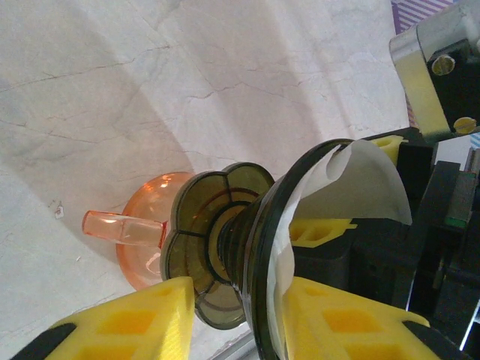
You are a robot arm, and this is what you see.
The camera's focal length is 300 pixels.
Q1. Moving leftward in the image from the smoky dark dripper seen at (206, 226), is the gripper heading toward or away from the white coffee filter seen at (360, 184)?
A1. away from

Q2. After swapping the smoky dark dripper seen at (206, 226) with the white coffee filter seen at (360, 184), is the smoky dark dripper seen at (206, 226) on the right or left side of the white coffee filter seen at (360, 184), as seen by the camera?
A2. right

